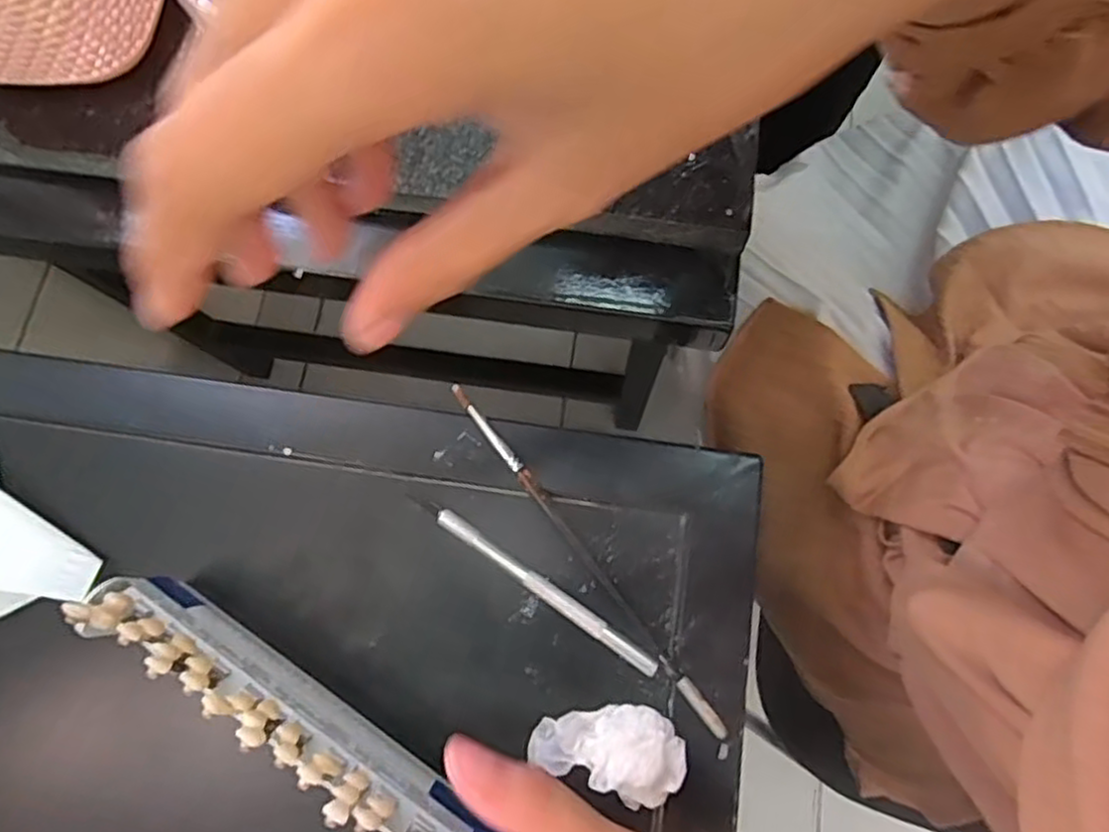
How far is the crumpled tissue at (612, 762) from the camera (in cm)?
28.7
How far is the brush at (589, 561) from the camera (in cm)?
31.7
